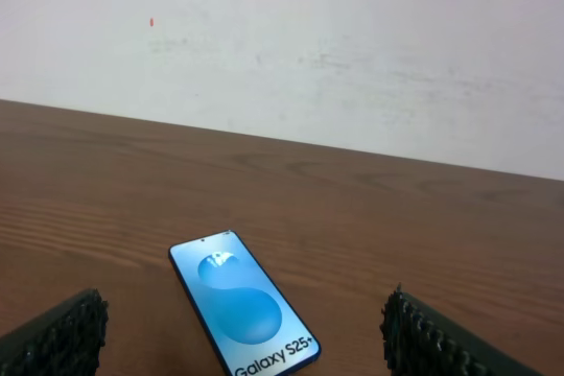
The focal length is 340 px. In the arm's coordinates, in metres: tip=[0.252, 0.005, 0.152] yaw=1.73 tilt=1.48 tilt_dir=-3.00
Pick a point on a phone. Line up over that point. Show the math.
Phone: pixel (264, 344)
Going straight down, the gripper lands: below the picture
Gap right in the picture ≈ 0.033 m
Gap up in the picture ≈ 0.093 m
Picture right, in the arm's axes = (cos(yaw), sin(yaw)) = (cos(1.73), sin(1.73)) = (-0.159, 0.987)
Picture up, in the arm's axes = (-sin(yaw), cos(yaw)) = (-0.987, -0.159)
Move = gap right · picture right + gap up · picture up = 0.033 · (-0.159, 0.987) + 0.093 · (-0.987, -0.159) = (-0.097, 0.018) m
Goal = tip + move = (0.252, 0.005) + (-0.097, 0.018) = (0.155, 0.023) m
Distance to move = √((-0.097)² + 0.018²) = 0.099 m
Lined up before the move (within 0.02 m)? 0.099 ≥ 0.02, so no
